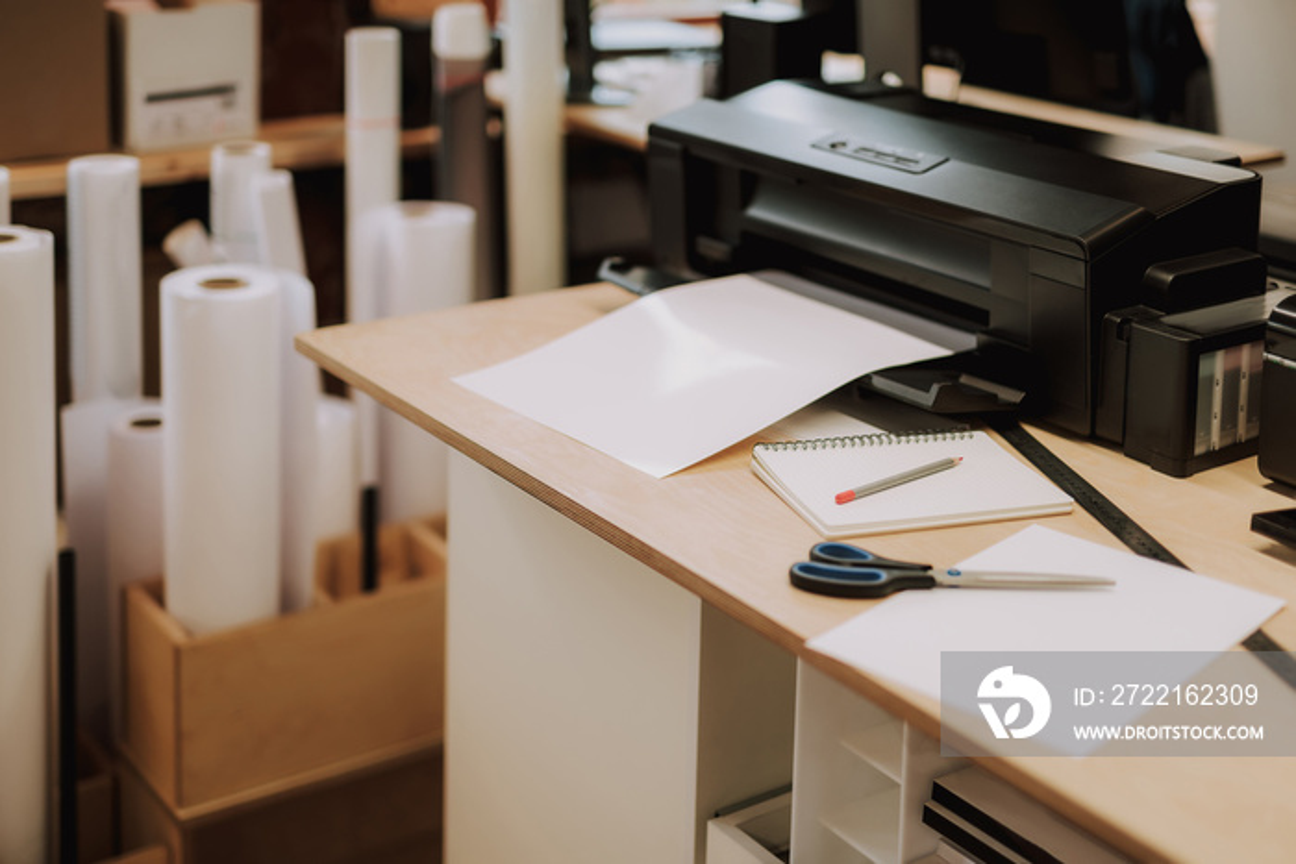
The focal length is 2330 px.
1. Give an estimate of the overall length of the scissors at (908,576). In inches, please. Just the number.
8.9
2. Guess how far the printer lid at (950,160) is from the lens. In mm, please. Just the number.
2002
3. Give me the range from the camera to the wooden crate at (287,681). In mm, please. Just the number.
2454
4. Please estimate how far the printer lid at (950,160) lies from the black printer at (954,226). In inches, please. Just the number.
3.3
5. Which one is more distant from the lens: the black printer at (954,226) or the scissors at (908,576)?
black printer
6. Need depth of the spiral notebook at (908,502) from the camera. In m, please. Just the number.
1.756
